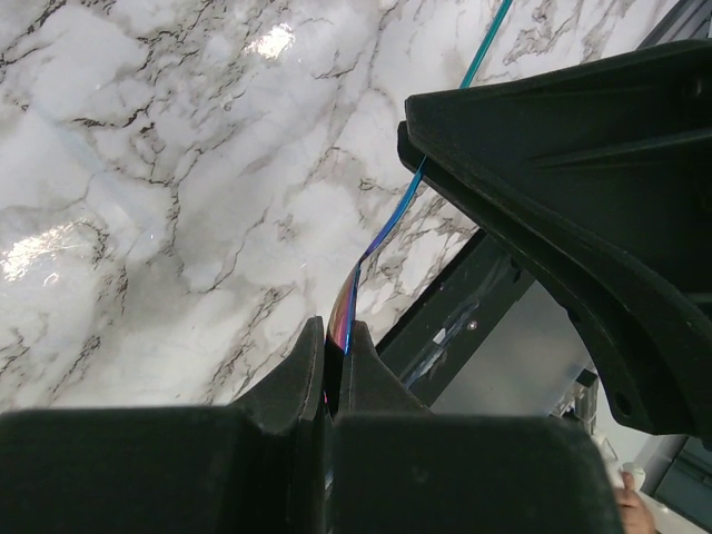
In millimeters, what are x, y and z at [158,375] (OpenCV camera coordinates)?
(-107, 55, 231)

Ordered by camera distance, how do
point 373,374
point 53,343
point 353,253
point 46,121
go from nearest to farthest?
point 373,374
point 46,121
point 53,343
point 353,253

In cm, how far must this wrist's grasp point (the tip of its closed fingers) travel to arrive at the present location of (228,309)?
11.6

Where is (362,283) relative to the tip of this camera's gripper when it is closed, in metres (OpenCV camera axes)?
(0.009, -0.011, 0.161)

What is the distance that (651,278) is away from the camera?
103 mm

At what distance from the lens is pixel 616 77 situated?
0.115 meters

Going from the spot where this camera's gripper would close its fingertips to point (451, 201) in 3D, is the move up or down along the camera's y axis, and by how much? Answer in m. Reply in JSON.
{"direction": "up", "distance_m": 0.041}

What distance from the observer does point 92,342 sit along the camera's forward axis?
20.1 cm

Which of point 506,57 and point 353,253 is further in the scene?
point 506,57

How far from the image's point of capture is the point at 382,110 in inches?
10.26

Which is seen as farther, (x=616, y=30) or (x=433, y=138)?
(x=616, y=30)

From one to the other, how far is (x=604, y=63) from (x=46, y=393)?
24.8cm

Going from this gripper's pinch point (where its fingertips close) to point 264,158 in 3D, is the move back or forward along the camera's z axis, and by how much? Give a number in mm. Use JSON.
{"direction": "forward", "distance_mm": 73}

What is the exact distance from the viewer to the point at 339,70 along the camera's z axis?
23.2cm

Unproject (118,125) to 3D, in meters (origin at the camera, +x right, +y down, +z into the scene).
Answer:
(-0.097, -0.059, 0.174)

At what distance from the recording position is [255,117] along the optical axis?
211mm

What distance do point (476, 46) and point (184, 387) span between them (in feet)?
0.937

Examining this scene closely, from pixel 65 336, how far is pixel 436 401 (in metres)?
0.353

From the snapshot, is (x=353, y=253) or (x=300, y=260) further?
(x=353, y=253)

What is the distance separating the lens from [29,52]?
149mm

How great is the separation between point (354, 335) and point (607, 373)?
8.5 cm

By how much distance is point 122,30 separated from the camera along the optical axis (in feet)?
0.536

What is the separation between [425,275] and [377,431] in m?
0.330

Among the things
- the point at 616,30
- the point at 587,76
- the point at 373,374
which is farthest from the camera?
the point at 616,30

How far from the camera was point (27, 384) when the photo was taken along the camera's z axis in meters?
0.189

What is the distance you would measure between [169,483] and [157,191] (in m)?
0.189

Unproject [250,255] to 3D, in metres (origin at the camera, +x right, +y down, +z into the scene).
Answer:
(-0.059, -0.009, 0.240)
